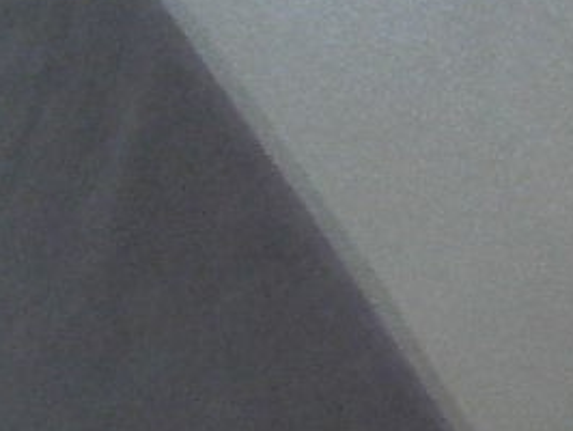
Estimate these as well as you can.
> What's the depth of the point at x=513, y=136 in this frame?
Approx. 20.9 centimeters
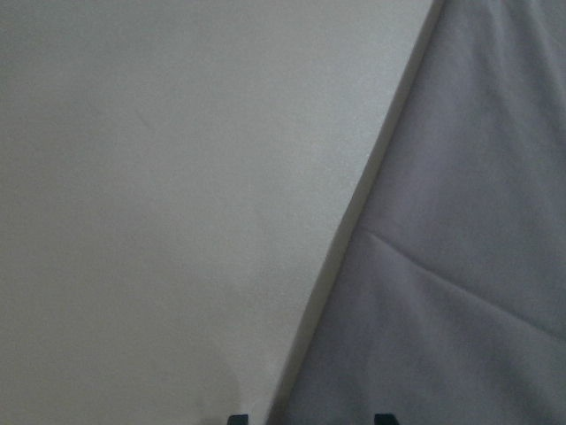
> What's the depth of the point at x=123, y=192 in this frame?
Approx. 15.7 centimeters
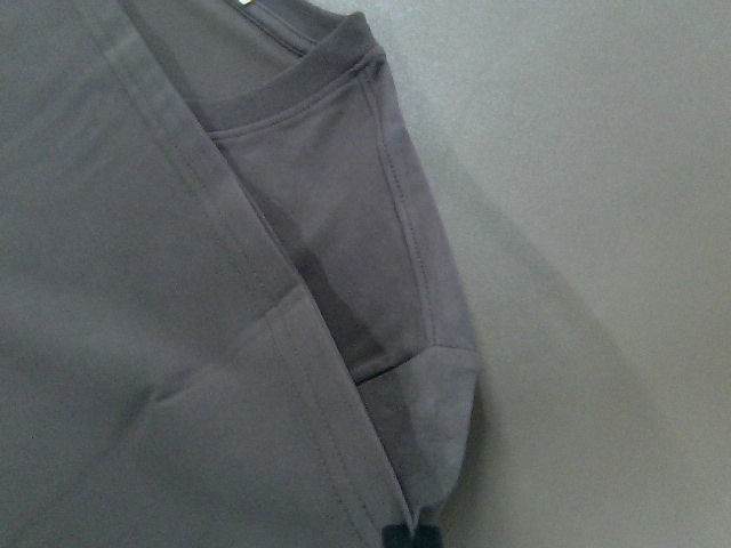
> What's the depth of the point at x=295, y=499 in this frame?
Approx. 19.7 centimeters
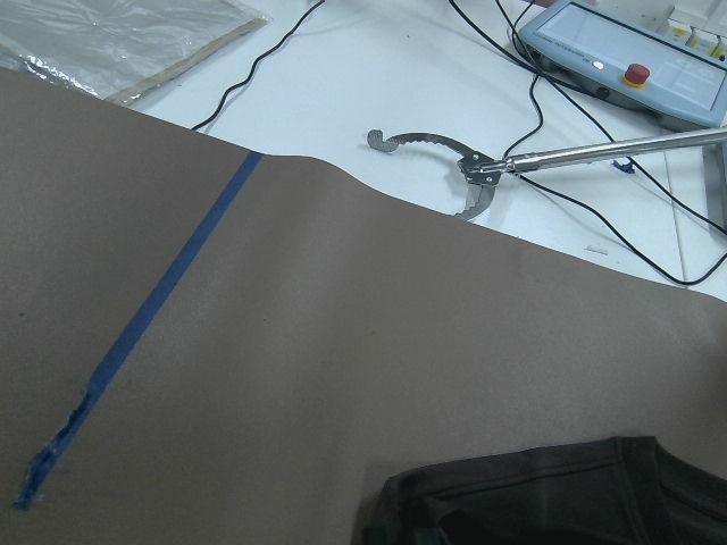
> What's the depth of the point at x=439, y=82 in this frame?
Approx. 69.4 centimeters
